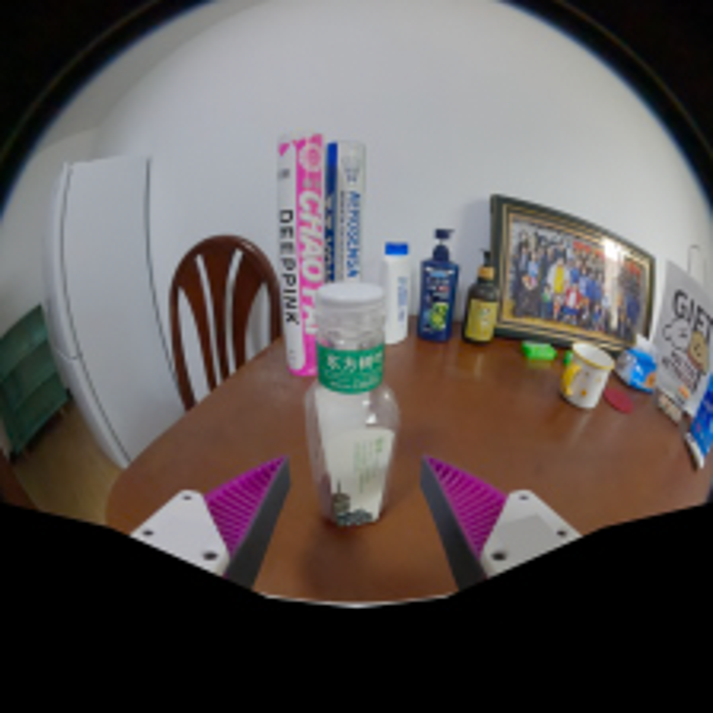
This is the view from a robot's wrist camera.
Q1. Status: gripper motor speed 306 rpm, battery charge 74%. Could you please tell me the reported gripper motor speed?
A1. It is 306 rpm.

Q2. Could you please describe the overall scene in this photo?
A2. A gripper with two purple-and-black fingers is facing a clear bottle on a brown table. Behind it are tall printed tubes, several other bottles, a framed group photo and a mug. A wooden chair and a tall white cabinet or appliance stand to the left, against a plain pale wall.

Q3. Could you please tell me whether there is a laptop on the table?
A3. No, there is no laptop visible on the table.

Q4. is the brown wooden table seen at (479, 431) closer than 22 inches to the camera
Return a boolean.
A4. true

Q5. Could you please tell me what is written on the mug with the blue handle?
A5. The mug's handle is actually yellow rather than blue, and I can't make out any writing on it.

